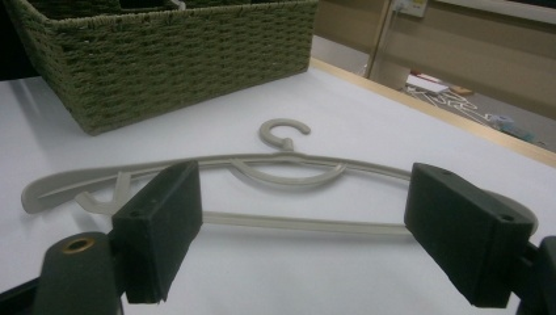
Is the basket at [171, 59] farther from the camera than the spot at pixel [130, 232], or is it the other way around? Reply in plain English. -> Farther: the basket at [171, 59]
Using depth, how far is the spot at pixel [249, 122] from the basket at [171, 59], in cm? Round it. Reply in plain English. -> I get 12 cm.
How far from the camera would you say the spot at pixel [382, 292] is, in cm? Round it. Reply in plain English. -> That's 20 cm.
